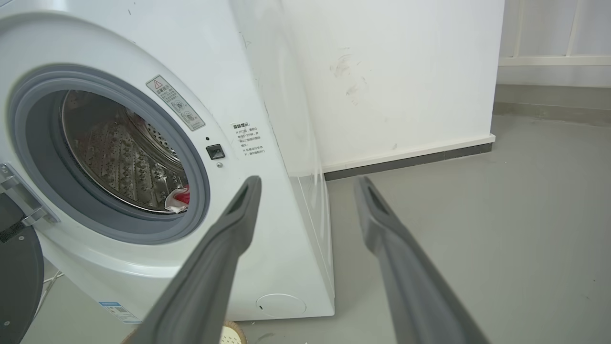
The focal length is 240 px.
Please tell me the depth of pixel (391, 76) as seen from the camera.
Close to 32.3 in.
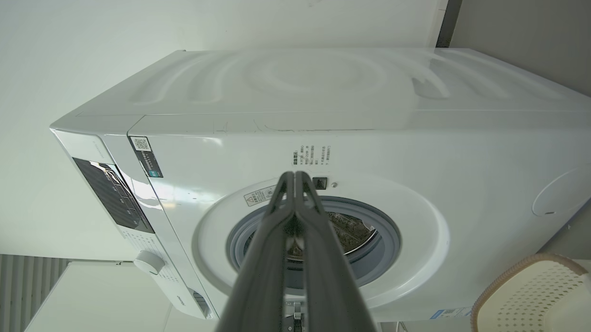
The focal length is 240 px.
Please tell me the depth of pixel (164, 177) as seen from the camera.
Close to 12.8 in.
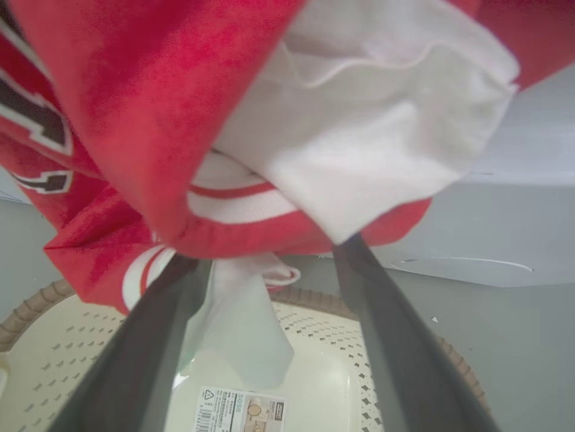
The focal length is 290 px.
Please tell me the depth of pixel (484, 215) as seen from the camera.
Close to 6.4 in.
